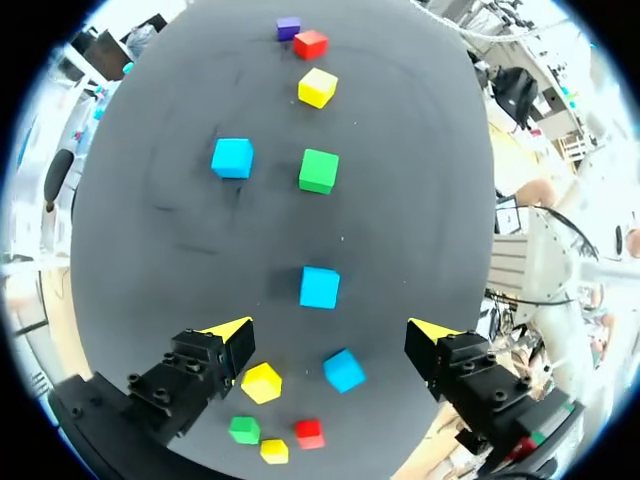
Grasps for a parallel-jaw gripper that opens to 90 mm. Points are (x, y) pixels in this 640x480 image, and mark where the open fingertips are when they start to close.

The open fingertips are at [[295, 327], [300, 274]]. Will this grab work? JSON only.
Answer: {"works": false, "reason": "finger_hits_object"}

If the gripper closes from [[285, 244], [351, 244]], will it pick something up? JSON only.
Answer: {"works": false, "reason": "misses"}

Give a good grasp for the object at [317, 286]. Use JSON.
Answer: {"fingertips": [[289, 282], [344, 286]]}

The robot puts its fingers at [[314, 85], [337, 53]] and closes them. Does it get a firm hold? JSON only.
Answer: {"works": false, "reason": "finger_hits_object"}

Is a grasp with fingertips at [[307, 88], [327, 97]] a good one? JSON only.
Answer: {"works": false, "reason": "too_narrow"}

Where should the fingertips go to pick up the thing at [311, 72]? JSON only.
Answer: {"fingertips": [[297, 84], [338, 102]]}

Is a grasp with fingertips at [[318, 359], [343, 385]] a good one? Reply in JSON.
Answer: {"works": true}

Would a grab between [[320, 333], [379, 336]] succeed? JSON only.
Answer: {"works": false, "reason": "misses"}

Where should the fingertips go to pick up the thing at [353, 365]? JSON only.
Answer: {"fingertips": [[322, 378], [363, 353]]}

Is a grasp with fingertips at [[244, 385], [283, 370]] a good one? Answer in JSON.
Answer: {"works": true}

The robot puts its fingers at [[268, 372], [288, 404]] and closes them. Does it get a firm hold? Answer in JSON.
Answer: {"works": false, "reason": "finger_hits_object"}

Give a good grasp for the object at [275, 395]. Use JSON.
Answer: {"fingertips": [[246, 356], [280, 398]]}

